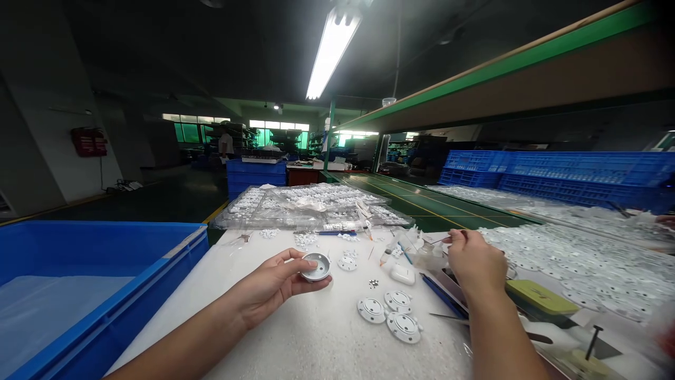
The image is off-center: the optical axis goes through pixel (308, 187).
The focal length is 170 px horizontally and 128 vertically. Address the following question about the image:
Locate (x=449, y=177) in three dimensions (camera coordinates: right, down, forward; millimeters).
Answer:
(1445, -141, 1698)

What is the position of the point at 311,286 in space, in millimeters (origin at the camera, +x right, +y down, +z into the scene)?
(4, 168, 212)

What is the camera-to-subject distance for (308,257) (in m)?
0.239

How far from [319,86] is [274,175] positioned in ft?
3.960

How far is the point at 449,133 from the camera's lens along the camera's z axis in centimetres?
802.1

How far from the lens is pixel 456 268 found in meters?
0.252

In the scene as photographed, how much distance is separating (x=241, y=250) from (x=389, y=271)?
33.5 cm

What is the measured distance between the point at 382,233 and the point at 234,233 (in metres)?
0.460

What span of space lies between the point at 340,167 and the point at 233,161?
1.234 metres

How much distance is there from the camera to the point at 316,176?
209.9 centimetres

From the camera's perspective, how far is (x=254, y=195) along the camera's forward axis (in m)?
0.789

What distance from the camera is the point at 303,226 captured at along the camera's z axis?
1.627 feet

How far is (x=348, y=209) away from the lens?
2.140 ft

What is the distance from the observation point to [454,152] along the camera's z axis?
5.581 ft

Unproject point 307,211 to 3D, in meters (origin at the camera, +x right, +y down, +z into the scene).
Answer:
(-0.005, 0.109, 0.578)

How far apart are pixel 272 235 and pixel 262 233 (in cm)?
3.2

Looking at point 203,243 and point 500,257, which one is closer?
point 500,257

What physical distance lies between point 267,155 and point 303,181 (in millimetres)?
585

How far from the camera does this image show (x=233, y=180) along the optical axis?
203.4 cm
